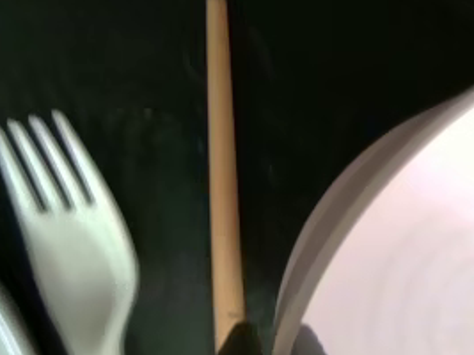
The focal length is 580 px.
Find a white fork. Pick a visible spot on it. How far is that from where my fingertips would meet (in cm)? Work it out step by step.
Where the fingertips would meet: at (268, 353), depth ≈ 9.5 cm
White fork: at (80, 249), depth ≈ 14.1 cm
Forward = object depth - fingertip depth = 14.1 - 9.5 = 4.6 cm
Right of the fingertips ≈ -4.6 cm
Down from the fingertips ≈ -0.8 cm
Total distance = √(forward² + right² + down²) = √(4.6² + (-4.6)² + (-0.8)²) = 6.6 cm
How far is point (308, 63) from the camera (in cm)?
14.4
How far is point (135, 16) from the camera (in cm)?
14.0
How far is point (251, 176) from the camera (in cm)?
14.6
